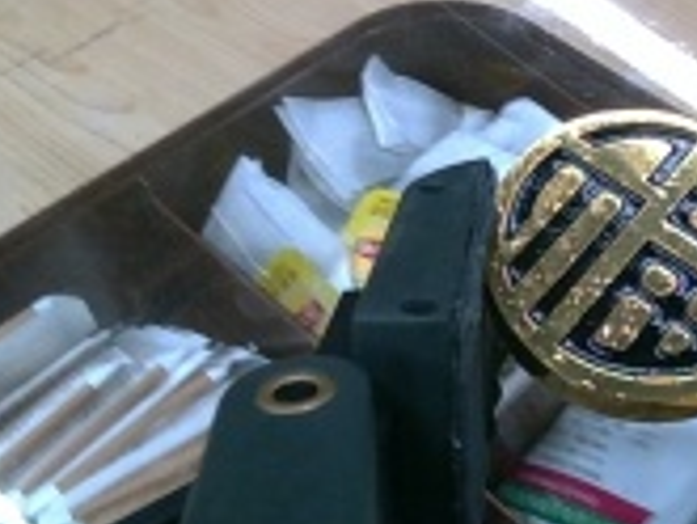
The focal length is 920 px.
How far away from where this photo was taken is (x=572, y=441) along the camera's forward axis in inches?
9.75

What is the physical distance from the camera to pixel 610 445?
0.240 metres

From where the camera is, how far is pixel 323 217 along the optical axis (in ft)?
0.917

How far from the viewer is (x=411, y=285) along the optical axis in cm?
7.8

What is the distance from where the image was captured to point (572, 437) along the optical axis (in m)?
0.248

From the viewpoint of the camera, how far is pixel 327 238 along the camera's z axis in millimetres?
274

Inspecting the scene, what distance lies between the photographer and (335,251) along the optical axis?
272 mm

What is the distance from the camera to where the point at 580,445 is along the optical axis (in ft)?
0.808
